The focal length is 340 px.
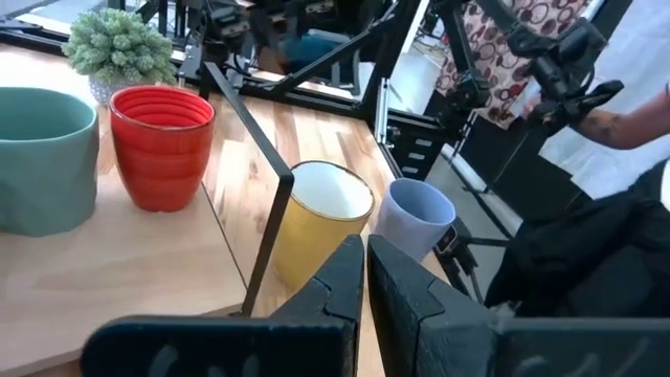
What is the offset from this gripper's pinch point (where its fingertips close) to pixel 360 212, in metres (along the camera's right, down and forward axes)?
(0.012, 0.001, 0.217)

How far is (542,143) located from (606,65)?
0.54m

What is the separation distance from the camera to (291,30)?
49.8 cm

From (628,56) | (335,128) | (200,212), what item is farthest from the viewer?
(628,56)

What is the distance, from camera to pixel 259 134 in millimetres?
254

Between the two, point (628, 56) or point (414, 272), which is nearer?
point (414, 272)

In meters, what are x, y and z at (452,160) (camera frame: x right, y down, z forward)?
(1.034, -0.275, 3.036)

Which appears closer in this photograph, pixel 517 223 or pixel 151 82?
pixel 151 82

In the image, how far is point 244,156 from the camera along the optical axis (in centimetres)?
55.3

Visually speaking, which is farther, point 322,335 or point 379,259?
point 379,259

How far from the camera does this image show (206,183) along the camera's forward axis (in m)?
0.47

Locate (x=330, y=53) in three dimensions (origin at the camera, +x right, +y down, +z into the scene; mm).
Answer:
(-16, -300, 738)

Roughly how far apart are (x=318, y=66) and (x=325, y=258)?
0.53 metres

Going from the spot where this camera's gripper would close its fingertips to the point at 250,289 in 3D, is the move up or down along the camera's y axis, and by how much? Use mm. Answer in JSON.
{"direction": "down", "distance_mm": 63}

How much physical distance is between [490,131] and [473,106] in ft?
6.81

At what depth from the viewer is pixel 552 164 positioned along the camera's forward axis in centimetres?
214.6

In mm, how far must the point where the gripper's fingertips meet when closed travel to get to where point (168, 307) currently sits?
226

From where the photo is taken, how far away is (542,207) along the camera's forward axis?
2197 mm

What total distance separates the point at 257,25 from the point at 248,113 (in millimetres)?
286

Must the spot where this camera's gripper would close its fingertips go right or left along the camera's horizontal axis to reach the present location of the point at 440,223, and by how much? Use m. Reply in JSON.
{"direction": "right", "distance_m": 0.107}

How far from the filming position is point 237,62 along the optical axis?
2.542 ft

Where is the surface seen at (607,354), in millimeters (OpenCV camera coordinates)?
(29, 18, 36)

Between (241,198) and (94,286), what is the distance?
223 millimetres

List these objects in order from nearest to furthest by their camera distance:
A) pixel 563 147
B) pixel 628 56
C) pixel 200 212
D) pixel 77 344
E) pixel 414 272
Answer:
1. pixel 414 272
2. pixel 77 344
3. pixel 200 212
4. pixel 628 56
5. pixel 563 147

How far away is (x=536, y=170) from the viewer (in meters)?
2.26

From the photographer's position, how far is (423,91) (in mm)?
3462

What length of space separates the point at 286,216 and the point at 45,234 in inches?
7.97
